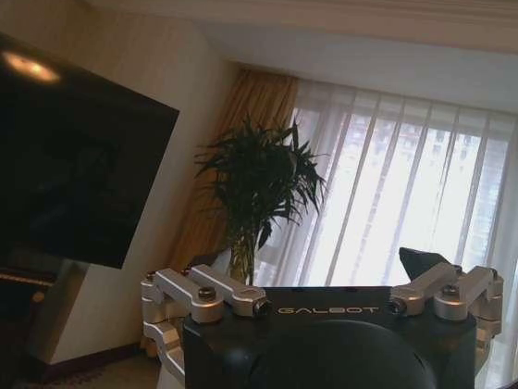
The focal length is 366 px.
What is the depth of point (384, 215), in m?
2.507
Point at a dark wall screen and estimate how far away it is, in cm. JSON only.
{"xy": [75, 168], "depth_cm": 177.6}
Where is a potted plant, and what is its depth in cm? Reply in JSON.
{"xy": [260, 185], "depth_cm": 193.1}
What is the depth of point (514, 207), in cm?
232.3
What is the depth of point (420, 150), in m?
2.567
